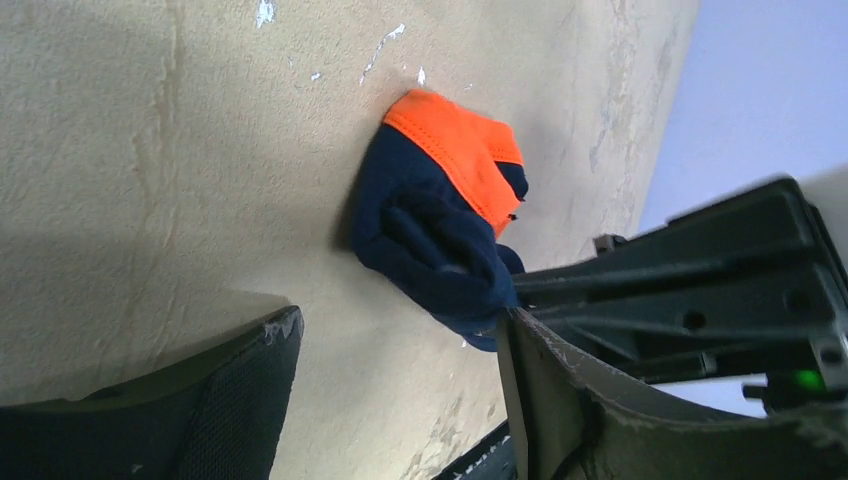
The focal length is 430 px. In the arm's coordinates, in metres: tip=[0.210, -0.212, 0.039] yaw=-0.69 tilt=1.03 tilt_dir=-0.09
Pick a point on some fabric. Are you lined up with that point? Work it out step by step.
Fabric: pixel (443, 182)
Going straight down, the gripper lands at: (340, 292)
Gap right in the picture ≈ 0.032 m
Gap up in the picture ≈ 0.041 m
Picture right, in the arm's axes = (cos(yaw), sin(yaw)) = (cos(-0.69), sin(-0.69)) = (0.771, -0.637)
Picture up, in the arm's axes = (-sin(yaw), cos(yaw)) = (0.637, 0.771)
Move = gap right × picture right + gap up × picture up = 0.032 × (0.771, -0.637) + 0.041 × (0.637, 0.771) = (0.051, 0.011) m
New position = tip + move = (0.210, -0.212) + (0.051, 0.011) = (0.261, -0.201) m
Distance to move = √(0.051² + 0.011²) = 0.052 m
Lined up (within 0.02 m)? 0.052 ≥ 0.02, so no
